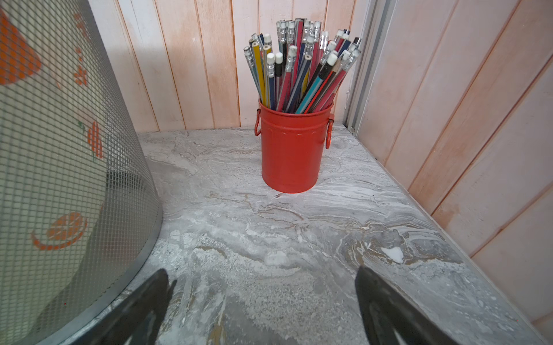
Q: Lateral shift needed to align the end effector with the red metal pencil cup located at 291,152 (cm)?
A: right by 3.2
Q: Depth to the red metal pencil cup located at 291,152, please. (Unit: cm)
A: 25.1
